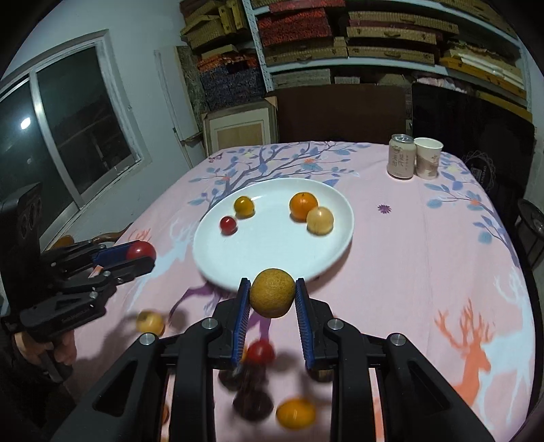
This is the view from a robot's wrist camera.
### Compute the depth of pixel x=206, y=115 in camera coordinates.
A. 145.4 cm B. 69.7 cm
A

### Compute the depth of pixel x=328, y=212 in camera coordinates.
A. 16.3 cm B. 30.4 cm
B

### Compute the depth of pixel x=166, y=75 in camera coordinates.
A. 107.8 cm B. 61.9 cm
A

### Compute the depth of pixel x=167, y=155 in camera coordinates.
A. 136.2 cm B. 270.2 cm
A

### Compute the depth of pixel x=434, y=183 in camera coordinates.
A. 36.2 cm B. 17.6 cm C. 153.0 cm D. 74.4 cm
A

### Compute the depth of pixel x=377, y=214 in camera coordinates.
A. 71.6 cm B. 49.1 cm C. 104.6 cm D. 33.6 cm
D

